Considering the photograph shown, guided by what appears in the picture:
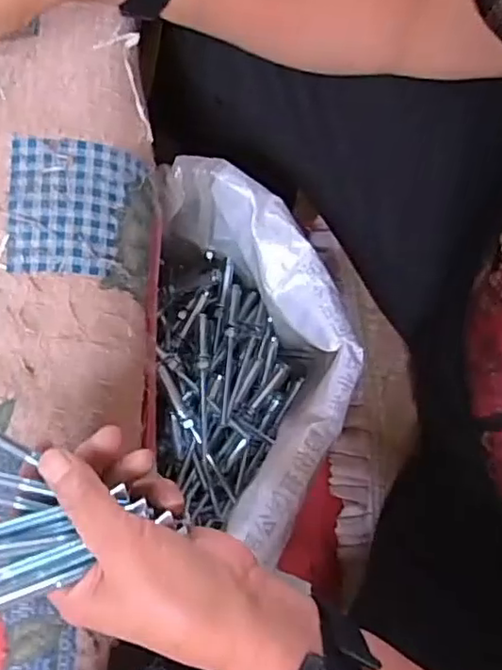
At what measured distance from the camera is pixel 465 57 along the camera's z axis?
1.258 feet

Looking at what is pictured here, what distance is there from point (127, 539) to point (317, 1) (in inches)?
11.86

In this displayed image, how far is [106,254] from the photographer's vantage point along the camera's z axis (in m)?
0.369

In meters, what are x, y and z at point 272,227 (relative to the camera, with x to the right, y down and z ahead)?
(0.011, -0.075, 0.455)

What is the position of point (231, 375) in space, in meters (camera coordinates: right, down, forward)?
(-0.022, 0.037, 0.540)

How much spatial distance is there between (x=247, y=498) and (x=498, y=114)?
0.927ft

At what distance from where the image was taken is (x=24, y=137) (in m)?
0.371

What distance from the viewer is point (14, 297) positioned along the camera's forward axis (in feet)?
1.154

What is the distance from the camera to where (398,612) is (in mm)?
523

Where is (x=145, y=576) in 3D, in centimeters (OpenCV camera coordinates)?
(-4.6, 10.2, 25.1)

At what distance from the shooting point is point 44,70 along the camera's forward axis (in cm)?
38.8

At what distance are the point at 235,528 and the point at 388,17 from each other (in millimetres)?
312

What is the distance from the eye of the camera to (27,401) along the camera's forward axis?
33.6 centimetres

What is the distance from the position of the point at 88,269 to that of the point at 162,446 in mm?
228

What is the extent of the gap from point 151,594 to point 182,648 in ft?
0.088

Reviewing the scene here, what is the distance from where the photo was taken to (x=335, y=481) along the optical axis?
540mm

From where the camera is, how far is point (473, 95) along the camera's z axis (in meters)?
0.404
